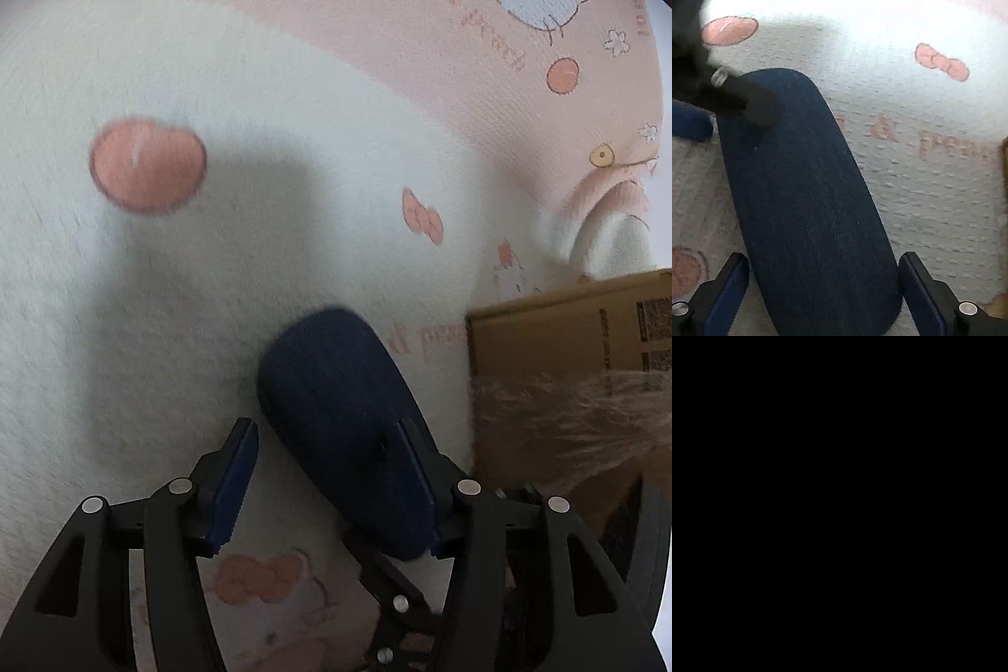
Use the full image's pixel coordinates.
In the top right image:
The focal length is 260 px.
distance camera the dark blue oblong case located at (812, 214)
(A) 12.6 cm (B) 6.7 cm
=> A
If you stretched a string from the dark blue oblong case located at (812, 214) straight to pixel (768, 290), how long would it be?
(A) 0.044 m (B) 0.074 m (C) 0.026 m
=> A
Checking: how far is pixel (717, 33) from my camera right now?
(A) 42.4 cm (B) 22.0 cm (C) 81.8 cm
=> B
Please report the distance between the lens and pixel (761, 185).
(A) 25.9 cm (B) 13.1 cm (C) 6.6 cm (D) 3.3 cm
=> B
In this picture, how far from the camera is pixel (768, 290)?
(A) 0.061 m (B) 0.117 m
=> B
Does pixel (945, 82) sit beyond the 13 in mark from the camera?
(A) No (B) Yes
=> A
